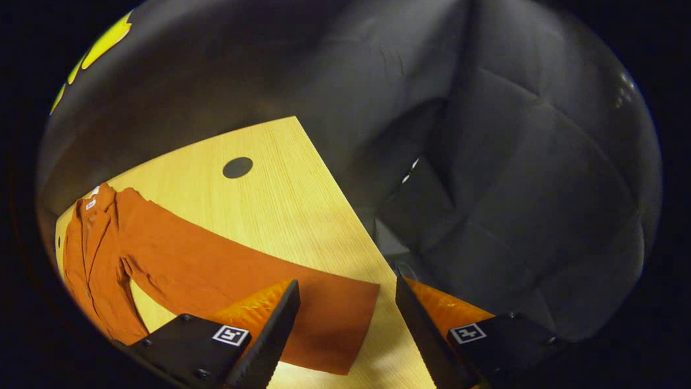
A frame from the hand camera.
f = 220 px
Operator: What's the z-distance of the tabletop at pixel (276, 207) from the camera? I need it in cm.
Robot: approx. 24.6 cm
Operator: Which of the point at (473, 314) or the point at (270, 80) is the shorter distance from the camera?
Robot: the point at (473, 314)
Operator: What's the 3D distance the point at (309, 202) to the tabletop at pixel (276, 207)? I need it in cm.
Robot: approx. 4.2 cm
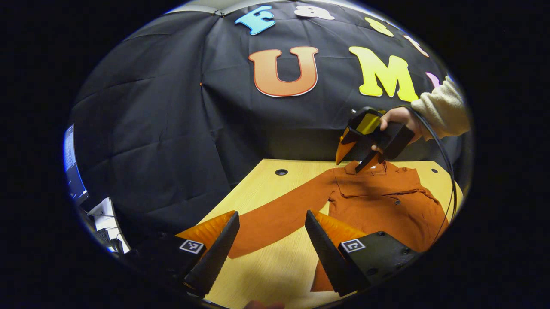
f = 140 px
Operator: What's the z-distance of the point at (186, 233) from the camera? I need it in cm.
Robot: approx. 8.1 cm
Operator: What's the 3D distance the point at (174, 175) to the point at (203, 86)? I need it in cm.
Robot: approx. 50.9 cm
